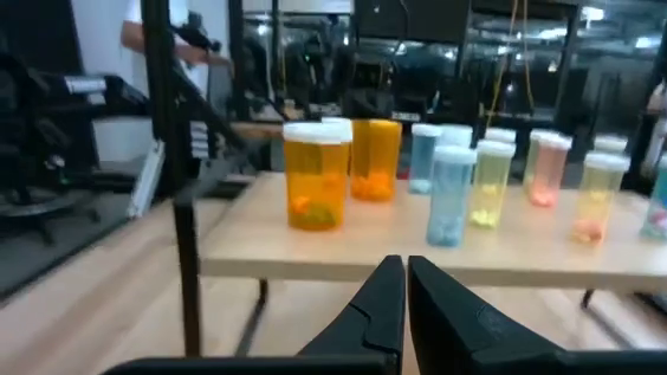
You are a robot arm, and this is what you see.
To grasp the blue bottle at column 453, row 157, the gripper must open about 0.023 m.
The estimated length of the blue bottle at column 453, row 157 is 0.065 m.
The camera's distance to the blue bottle at column 453, row 157 comes out to 0.231 m.
